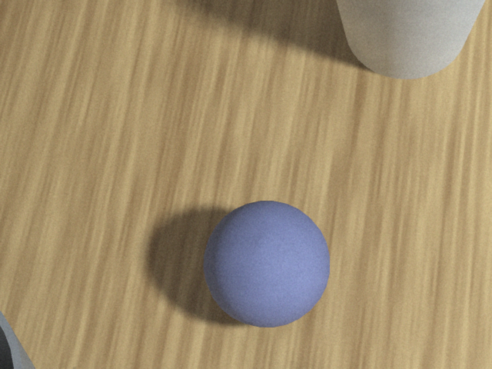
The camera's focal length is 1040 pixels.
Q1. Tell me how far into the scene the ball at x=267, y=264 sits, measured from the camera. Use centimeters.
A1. 44 cm.

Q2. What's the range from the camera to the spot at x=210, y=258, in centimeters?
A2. 45 cm.

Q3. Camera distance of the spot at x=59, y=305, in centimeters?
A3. 50 cm.

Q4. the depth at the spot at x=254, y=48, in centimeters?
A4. 54 cm.

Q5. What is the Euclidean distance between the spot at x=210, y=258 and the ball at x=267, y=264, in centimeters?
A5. 3 cm.

